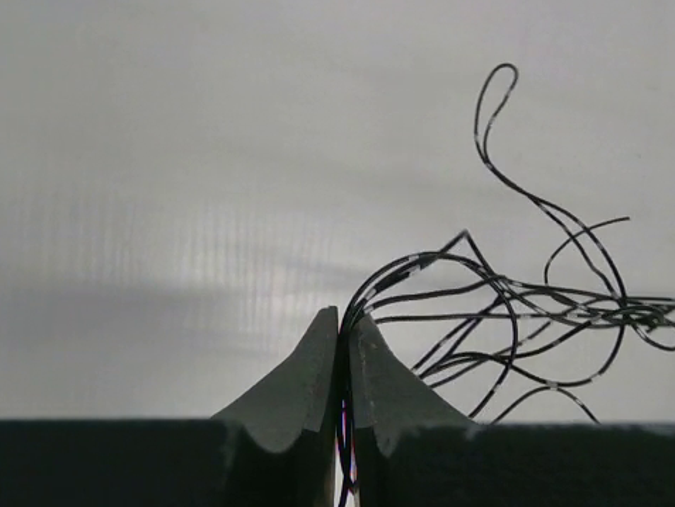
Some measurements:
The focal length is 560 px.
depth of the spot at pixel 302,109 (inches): 10.0
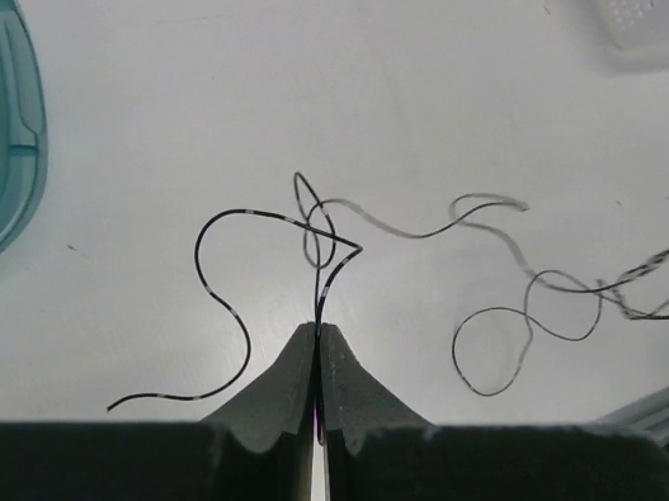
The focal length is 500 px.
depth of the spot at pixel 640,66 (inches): 22.7
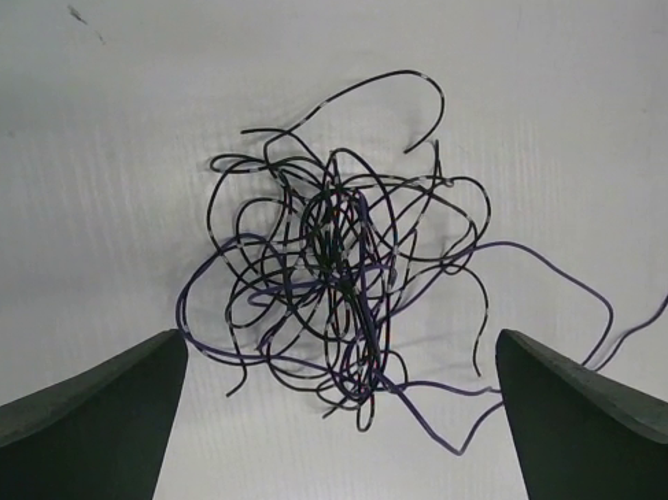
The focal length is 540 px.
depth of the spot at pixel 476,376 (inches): 11.4
